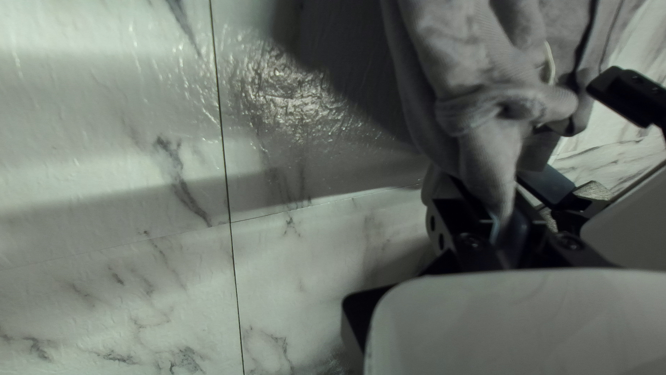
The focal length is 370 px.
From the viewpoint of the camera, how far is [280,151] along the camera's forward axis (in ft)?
0.713

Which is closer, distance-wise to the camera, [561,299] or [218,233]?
[561,299]

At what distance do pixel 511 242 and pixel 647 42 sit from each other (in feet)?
0.936

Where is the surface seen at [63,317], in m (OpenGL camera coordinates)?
(-0.165, -0.081, -0.232)

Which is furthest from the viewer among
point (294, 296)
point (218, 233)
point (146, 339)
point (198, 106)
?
point (294, 296)

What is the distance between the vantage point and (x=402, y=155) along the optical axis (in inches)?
10.28

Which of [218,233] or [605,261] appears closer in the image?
[605,261]

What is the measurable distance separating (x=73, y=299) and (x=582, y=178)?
47.4 cm

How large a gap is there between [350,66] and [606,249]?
0.727ft

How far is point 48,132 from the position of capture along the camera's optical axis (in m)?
0.162

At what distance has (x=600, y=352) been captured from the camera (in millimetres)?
63

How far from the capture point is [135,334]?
27.0cm

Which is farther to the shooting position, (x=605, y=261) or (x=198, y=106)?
(x=198, y=106)

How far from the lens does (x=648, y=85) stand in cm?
21.4

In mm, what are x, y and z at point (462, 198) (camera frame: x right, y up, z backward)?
(51, -3, -134)

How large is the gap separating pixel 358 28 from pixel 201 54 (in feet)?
0.262

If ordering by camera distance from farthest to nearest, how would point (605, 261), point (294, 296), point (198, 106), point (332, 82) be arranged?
1. point (294, 296)
2. point (332, 82)
3. point (198, 106)
4. point (605, 261)

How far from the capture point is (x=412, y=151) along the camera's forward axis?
0.862 ft

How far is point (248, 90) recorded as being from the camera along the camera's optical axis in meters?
0.186

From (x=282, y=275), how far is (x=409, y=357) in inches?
9.30

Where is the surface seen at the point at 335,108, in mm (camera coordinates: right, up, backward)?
(7, 47, -213)

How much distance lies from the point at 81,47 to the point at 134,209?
88mm

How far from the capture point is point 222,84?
7.04 inches
